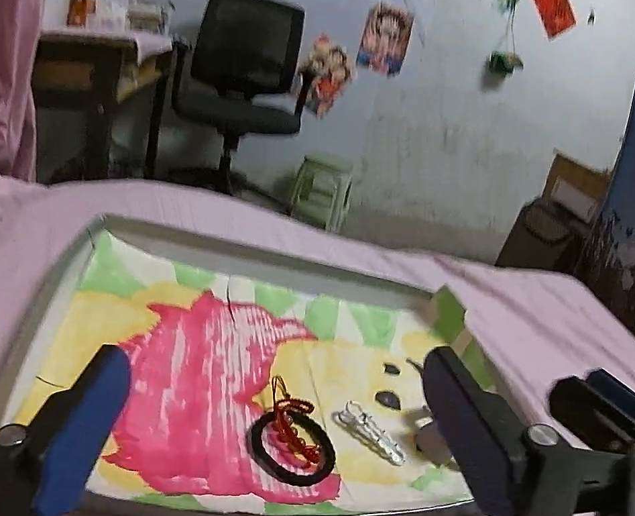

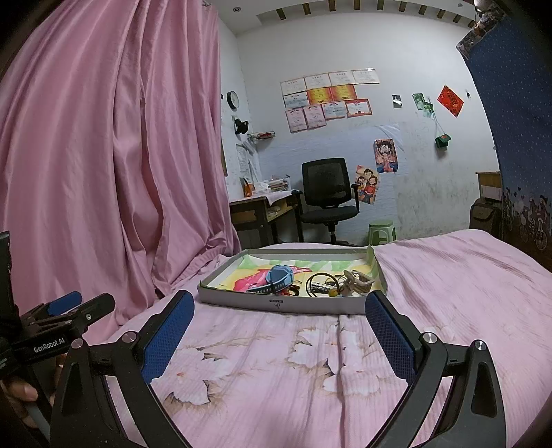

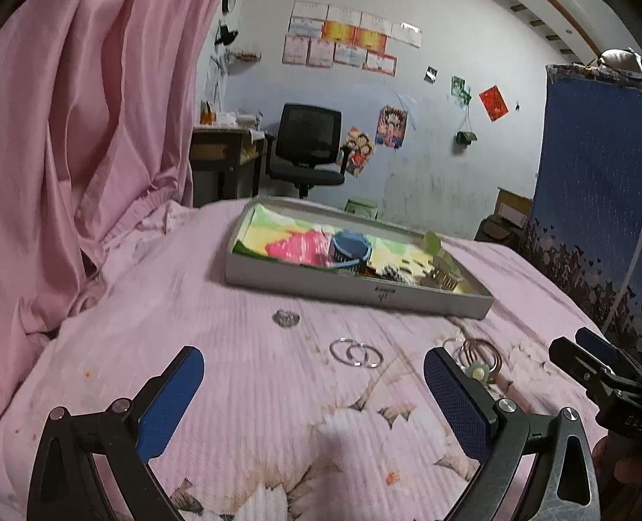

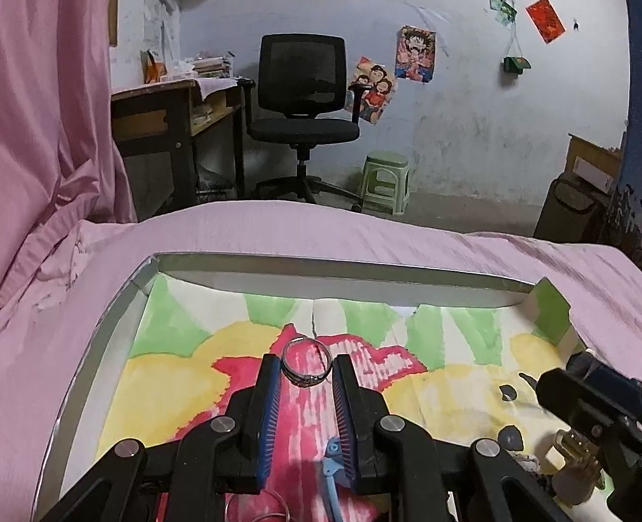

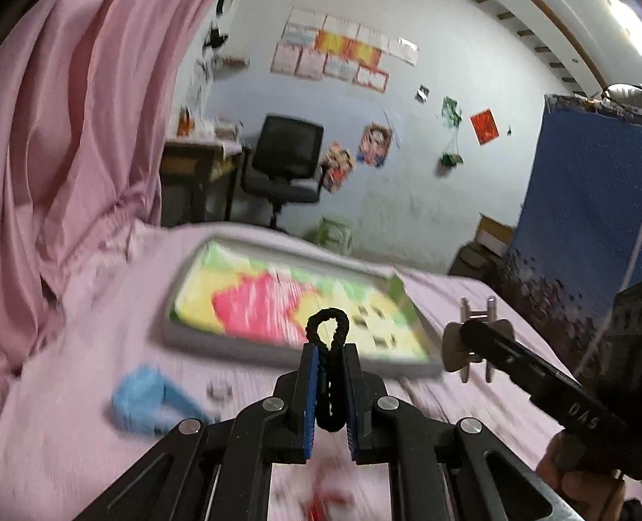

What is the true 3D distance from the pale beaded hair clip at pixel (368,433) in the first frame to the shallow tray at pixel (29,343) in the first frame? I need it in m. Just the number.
0.22
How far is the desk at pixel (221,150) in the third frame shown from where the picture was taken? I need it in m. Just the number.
0.93
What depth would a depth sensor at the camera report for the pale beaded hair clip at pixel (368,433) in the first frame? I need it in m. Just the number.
0.26
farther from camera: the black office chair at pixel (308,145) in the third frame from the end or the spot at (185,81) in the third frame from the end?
black office chair at pixel (308,145) in the third frame from the end
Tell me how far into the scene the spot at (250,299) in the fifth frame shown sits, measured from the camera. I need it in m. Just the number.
0.35
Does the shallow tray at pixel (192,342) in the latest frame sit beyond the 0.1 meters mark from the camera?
yes
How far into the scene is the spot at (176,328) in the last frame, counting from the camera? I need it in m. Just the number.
0.22
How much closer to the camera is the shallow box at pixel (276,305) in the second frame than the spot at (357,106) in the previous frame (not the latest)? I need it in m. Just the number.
1.08
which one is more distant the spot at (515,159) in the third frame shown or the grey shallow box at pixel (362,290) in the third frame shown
spot at (515,159) in the third frame shown
